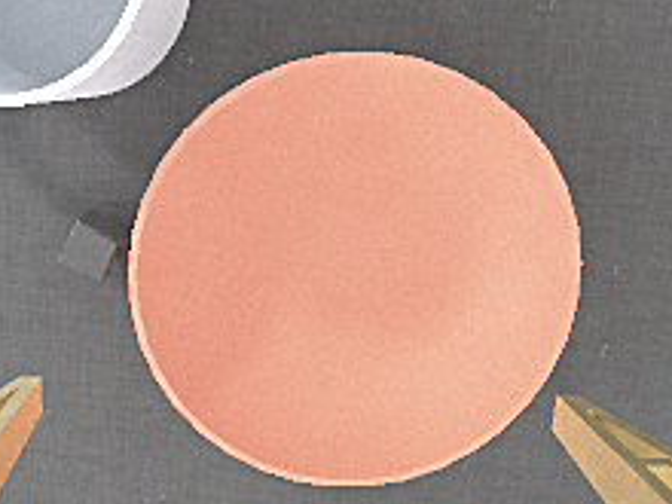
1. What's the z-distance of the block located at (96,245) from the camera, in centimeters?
Somewhere near 29.5 centimeters.
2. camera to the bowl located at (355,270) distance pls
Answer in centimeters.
Looks like 33.1 centimeters.
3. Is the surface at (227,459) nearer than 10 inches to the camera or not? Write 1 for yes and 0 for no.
0
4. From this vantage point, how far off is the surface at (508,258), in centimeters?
It's roughly 32.0 centimeters from the lens.
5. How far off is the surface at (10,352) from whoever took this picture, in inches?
Estimated at 13.1 inches.
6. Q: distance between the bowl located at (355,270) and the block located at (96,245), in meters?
About 0.108 meters apart.
